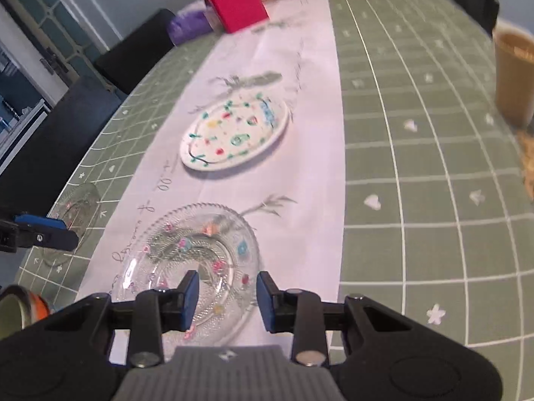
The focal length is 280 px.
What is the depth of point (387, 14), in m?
0.404
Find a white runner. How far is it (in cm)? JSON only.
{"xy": [301, 243], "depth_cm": 22.6}
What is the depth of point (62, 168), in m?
0.546
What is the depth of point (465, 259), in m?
0.151
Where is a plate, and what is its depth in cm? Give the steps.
Position in the image: (240, 126)
Endpoints: (180, 157), (286, 105)
Apparent size = √((286 − 180)² + (157 − 105)²) = 118 px
Physical size ≈ 14.7 cm
Depth = focal length × physical size / apparent size = 280 × 14.7 / 118 = 34.9 cm
